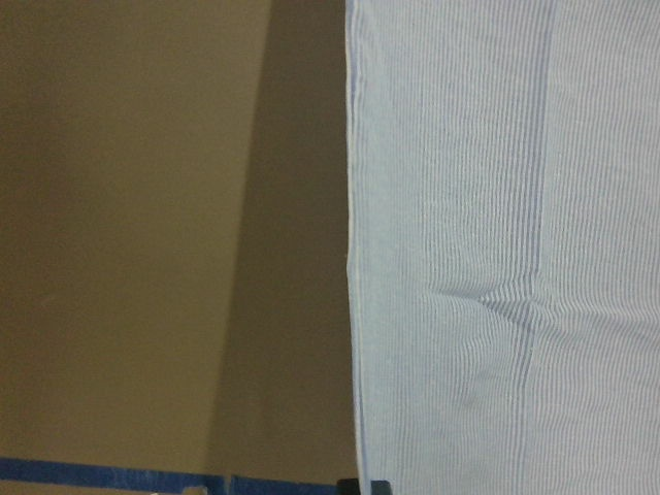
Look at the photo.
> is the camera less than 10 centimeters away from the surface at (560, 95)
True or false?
False.
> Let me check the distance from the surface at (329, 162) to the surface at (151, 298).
10.4 centimeters.
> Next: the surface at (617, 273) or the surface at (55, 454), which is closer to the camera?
The surface at (55, 454).
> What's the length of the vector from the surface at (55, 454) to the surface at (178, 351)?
7.0 centimeters.
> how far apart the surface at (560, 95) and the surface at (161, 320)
22.5 centimeters.
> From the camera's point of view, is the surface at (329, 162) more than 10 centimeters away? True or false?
True.
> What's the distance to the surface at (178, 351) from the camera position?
22.1 centimeters.
